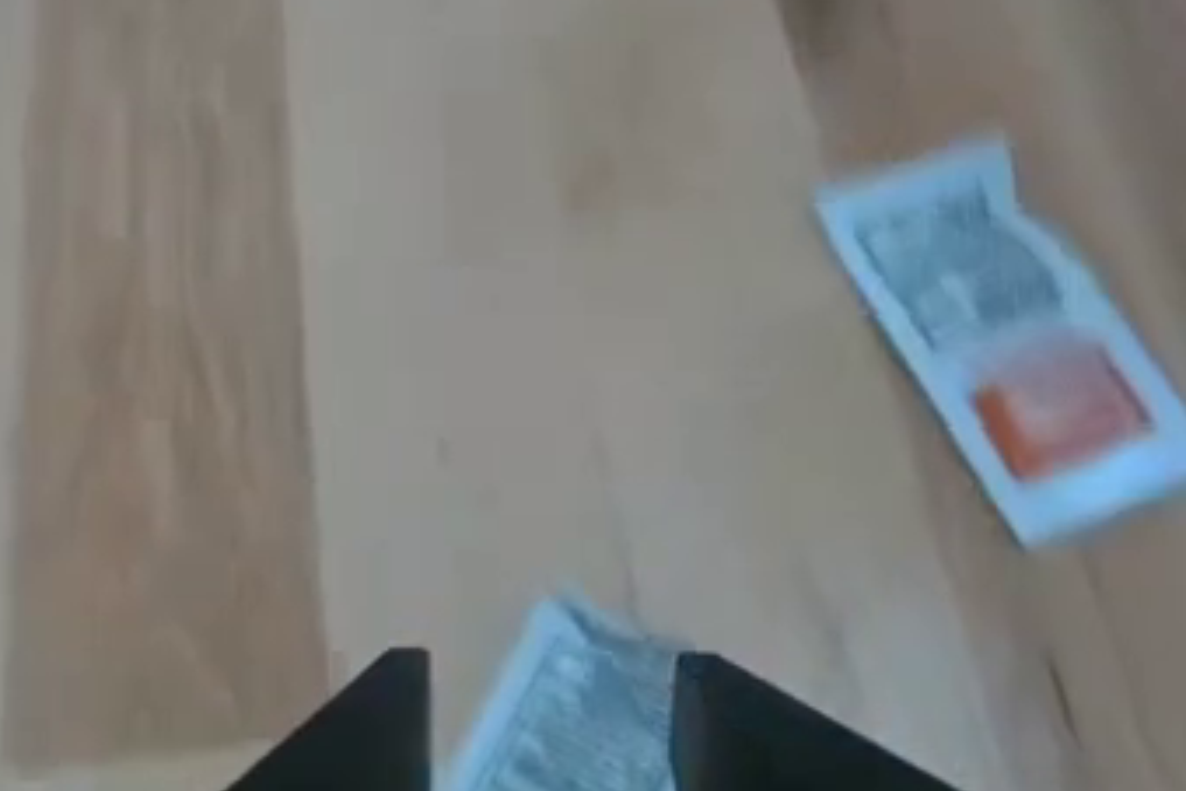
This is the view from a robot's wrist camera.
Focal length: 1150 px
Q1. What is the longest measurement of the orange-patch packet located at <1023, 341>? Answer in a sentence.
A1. Judging from the image, the orange-patch packet located at <1023, 341> is about 6.4 centimetres long.

